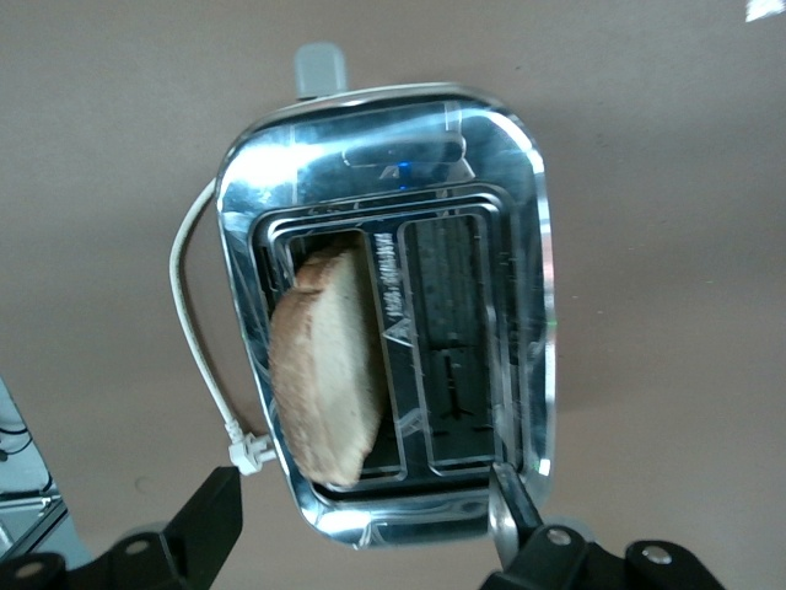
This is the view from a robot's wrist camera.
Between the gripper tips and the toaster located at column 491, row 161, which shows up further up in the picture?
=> The toaster located at column 491, row 161
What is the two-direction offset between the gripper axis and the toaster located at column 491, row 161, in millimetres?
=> Right 50 mm and up 117 mm
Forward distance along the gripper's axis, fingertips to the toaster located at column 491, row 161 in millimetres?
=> 45 mm
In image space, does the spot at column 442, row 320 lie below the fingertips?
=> No
